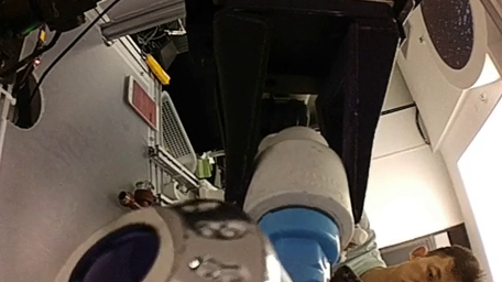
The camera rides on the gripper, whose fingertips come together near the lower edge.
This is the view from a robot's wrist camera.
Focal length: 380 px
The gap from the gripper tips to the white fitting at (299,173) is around 4 cm.
